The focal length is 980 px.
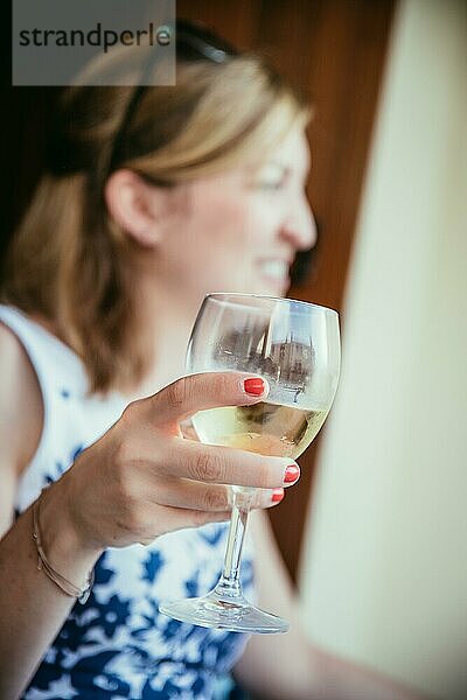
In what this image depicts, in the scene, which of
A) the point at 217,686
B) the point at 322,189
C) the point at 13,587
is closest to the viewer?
the point at 13,587

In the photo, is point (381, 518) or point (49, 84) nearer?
point (49, 84)

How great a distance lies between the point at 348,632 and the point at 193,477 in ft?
5.68

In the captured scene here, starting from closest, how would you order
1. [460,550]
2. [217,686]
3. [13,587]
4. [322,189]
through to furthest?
[13,587] < [217,686] < [322,189] < [460,550]

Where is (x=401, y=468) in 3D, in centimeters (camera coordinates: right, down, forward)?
(40, 29, 237)

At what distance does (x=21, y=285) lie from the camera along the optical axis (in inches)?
58.1

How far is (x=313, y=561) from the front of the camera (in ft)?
7.19

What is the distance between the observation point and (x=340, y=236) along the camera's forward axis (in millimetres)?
2010

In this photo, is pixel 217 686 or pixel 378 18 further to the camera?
pixel 378 18

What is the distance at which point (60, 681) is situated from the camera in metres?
1.18

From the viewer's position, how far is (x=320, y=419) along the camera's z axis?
2.52ft

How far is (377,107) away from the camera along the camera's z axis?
2047mm

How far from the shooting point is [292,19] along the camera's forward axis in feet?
6.02

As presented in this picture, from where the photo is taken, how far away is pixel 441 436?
2.33 metres

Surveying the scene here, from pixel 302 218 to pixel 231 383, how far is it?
965 millimetres

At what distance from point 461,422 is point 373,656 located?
0.60 metres

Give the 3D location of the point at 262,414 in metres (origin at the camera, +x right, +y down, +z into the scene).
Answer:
(0.02, 0.05, 0.72)

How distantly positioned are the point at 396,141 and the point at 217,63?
30.6 inches

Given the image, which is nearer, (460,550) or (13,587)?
(13,587)

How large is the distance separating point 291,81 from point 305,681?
1.06 meters

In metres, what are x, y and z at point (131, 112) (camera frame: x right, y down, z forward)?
(-0.15, -0.36, 1.47)

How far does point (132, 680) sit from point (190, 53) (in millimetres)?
914

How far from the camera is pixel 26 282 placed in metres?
1.47
